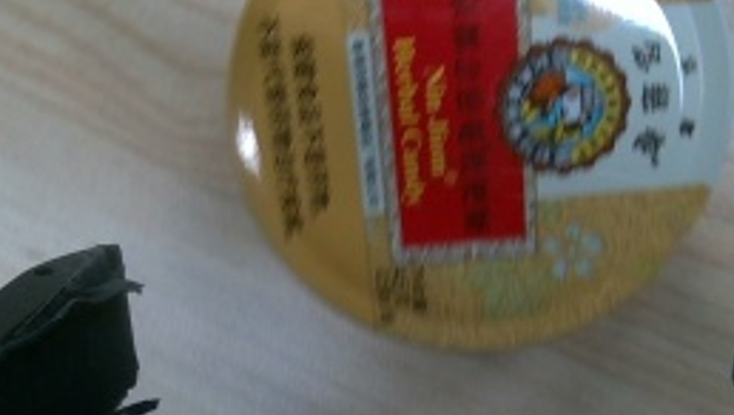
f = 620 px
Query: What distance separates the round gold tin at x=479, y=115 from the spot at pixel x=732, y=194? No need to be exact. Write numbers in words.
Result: Six centimetres.
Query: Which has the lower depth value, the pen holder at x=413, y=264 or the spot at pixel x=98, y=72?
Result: No pen holder visible.
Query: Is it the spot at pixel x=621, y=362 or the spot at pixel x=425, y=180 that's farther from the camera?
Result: The spot at pixel x=621, y=362.
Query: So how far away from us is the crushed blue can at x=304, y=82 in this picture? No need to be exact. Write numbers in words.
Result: Not in this picture.
